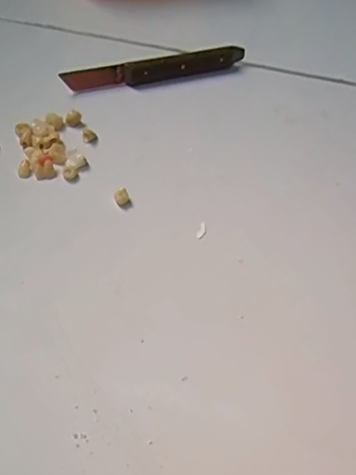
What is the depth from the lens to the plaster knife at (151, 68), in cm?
41.3
